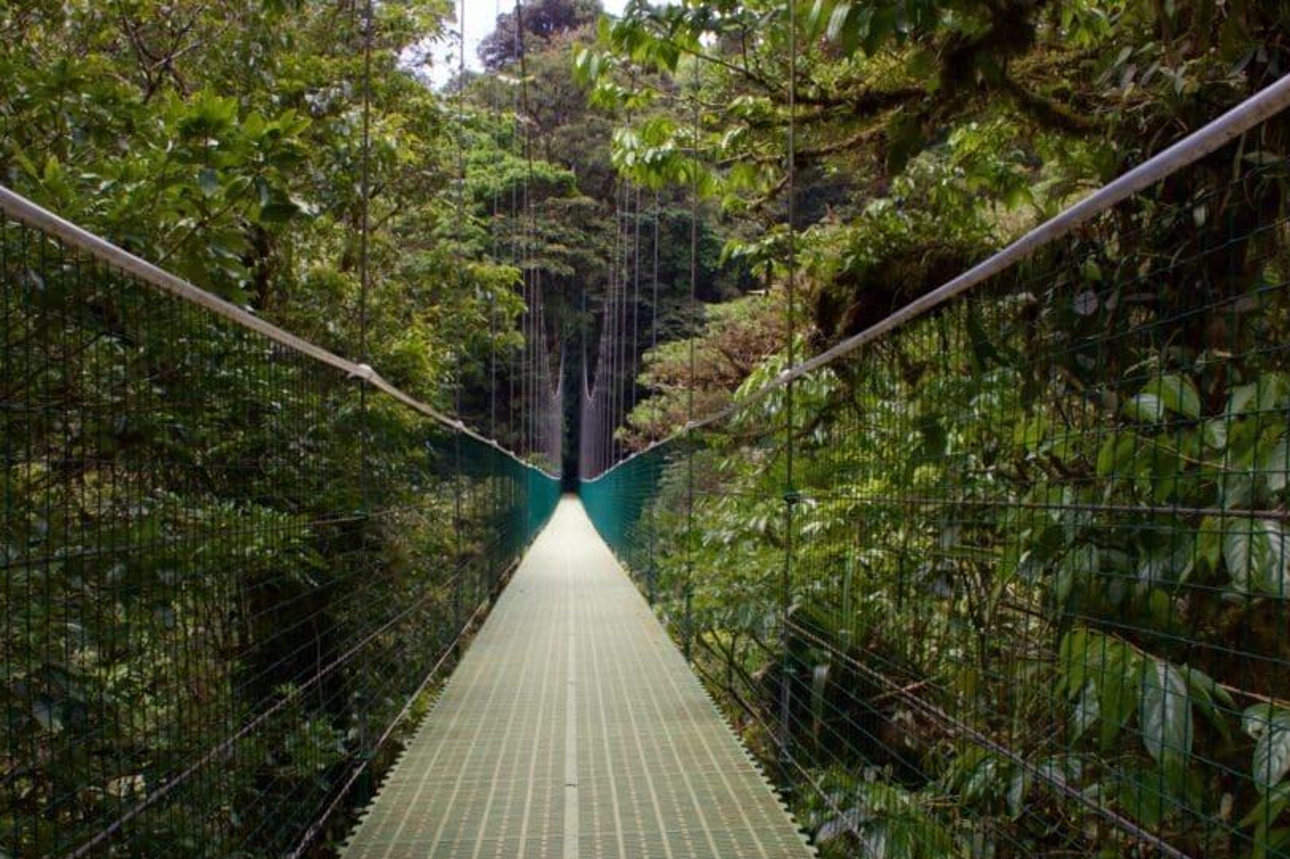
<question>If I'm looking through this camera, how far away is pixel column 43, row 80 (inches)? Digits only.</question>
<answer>95.8</answer>
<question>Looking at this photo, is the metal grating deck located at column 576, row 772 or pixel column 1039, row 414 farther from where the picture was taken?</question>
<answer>metal grating deck located at column 576, row 772</answer>
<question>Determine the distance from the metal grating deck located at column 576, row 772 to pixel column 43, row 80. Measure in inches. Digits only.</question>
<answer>83.2</answer>
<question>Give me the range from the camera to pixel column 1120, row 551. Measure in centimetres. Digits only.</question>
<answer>150.4</answer>
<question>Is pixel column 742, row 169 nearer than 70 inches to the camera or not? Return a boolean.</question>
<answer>false</answer>
